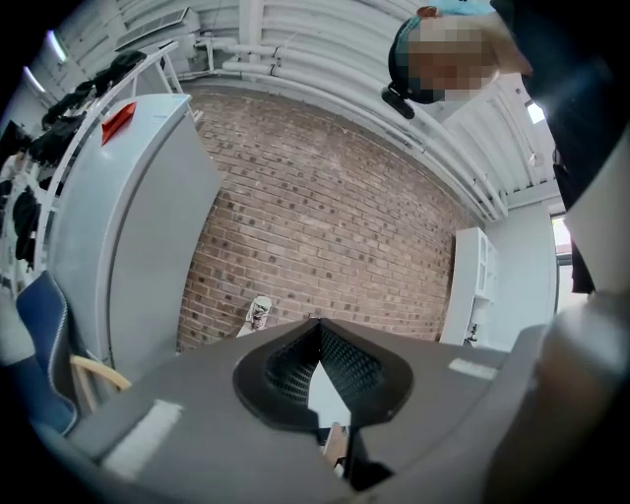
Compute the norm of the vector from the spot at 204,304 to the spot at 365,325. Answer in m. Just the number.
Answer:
1.034
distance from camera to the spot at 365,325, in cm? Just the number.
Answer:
94.3
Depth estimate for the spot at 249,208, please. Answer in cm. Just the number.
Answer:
82.2
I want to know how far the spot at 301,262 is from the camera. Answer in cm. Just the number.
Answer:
87.3
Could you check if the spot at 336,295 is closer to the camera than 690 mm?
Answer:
no
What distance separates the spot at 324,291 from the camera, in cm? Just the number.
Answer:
89.2
